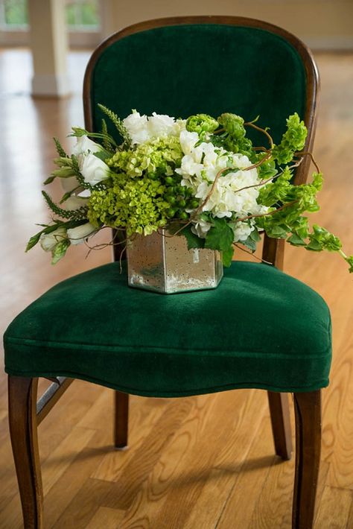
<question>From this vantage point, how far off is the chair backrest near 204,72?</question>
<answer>248.1 centimeters</answer>
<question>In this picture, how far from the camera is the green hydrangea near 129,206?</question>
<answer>201.9 centimeters</answer>
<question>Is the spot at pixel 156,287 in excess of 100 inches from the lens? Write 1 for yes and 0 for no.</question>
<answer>0</answer>
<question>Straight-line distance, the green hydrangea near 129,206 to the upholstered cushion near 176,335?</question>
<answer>22.4 centimeters</answer>
